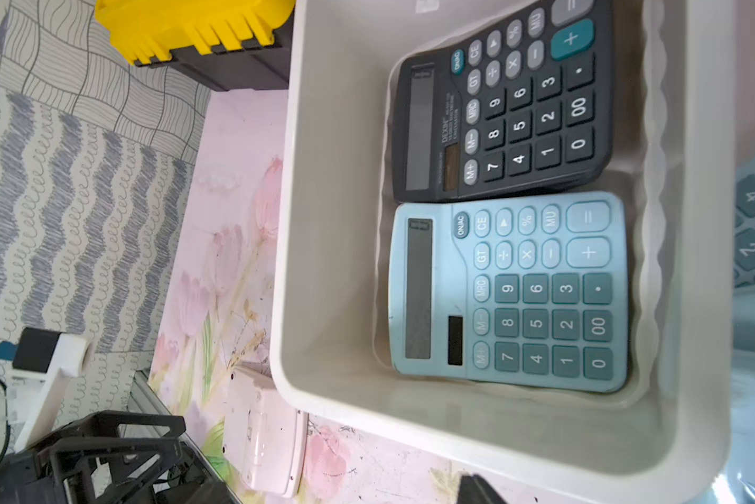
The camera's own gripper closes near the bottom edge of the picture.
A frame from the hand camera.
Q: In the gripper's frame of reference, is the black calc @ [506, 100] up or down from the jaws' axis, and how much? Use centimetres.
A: 9.0 centimetres up
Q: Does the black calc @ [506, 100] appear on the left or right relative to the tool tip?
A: right
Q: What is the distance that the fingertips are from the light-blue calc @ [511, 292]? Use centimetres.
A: 19.4 centimetres
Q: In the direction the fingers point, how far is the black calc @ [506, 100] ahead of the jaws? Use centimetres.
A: 21.6 centimetres
